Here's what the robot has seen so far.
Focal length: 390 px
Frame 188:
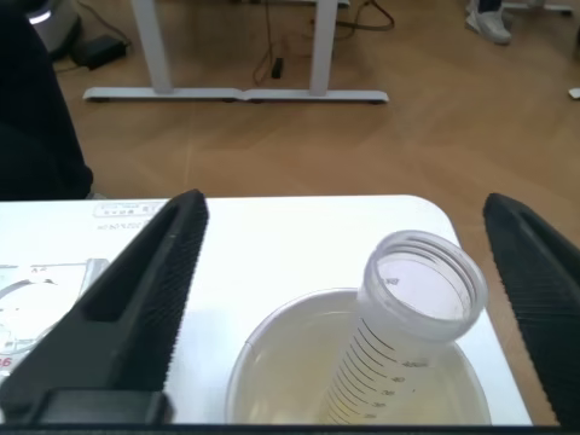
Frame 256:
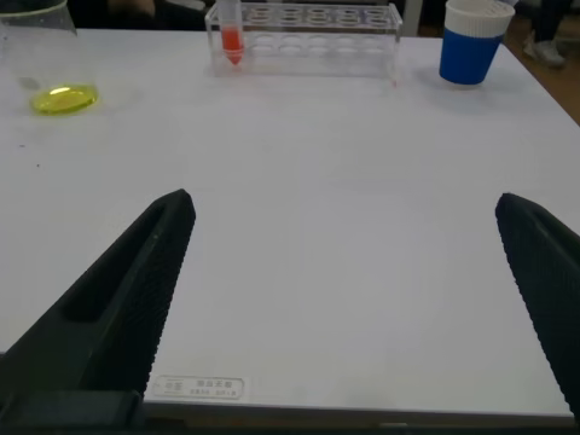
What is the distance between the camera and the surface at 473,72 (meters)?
0.47 m
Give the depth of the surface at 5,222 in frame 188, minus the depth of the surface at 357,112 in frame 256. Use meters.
-0.19 m
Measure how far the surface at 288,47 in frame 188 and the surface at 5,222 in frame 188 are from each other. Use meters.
1.82 m
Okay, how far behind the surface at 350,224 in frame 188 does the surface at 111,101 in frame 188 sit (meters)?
1.28 m
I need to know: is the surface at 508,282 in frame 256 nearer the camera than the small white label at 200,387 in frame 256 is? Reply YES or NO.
NO
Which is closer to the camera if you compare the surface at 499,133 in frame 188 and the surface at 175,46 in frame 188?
the surface at 499,133 in frame 188
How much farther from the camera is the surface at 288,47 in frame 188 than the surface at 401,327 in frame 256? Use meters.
1.63 m
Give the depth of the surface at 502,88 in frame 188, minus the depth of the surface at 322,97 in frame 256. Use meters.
1.27 m
